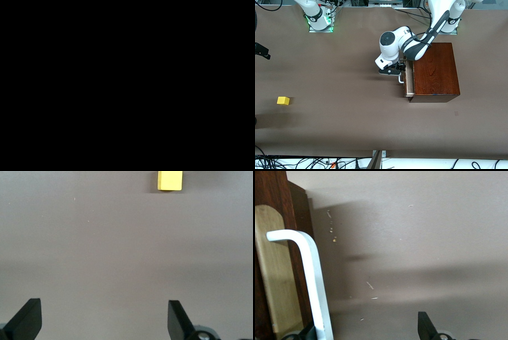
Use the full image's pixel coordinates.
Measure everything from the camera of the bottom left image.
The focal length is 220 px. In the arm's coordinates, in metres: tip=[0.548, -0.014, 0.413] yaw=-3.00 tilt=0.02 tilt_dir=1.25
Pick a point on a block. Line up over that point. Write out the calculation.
Block: pixel (171, 180)
Where the gripper would land: (116, 228)
Offset right in the image ≈ 0.130 m
Offset up in the image ≈ 0.120 m
Image right, in the arm's axes = (cos(yaw), sin(yaw)) = (cos(-3.00), sin(-3.00)) = (-0.990, -0.141)
Image up, in the arm's axes = (-sin(yaw), cos(yaw)) = (0.141, -0.990)
Move = offset right × image right + offset up × image up = 0.130 × (-0.990, -0.141) + 0.120 × (0.141, -0.990) = (-0.112, -0.137) m
New position = tip + move = (0.548, -0.014) + (-0.112, -0.137) = (0.436, -0.151) m
Distance to move = √((-0.112)² + (-0.137)²) = 0.177 m
Already lined up (within 0.02 m)? 0.177 ≥ 0.02, so no
